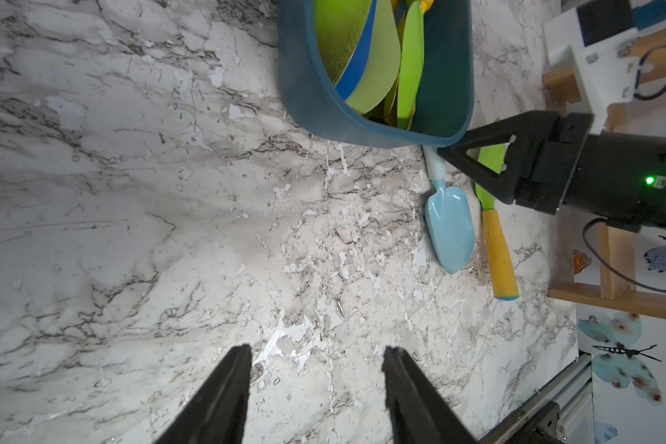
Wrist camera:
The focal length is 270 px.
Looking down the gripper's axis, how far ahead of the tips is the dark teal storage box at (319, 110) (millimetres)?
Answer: Looks like 115 mm.
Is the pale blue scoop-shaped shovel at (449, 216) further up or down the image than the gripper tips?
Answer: In the image, the pale blue scoop-shaped shovel at (449, 216) appears further up.
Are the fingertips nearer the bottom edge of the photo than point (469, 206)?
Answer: Yes.
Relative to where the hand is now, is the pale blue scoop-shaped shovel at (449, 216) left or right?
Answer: The answer is right.
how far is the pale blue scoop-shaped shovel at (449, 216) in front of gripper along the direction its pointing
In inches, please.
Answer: The pale blue scoop-shaped shovel at (449, 216): 7.9 in.
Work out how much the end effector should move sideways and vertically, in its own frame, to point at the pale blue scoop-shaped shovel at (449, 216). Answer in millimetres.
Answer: It's 146 mm to the right and 57 mm down.
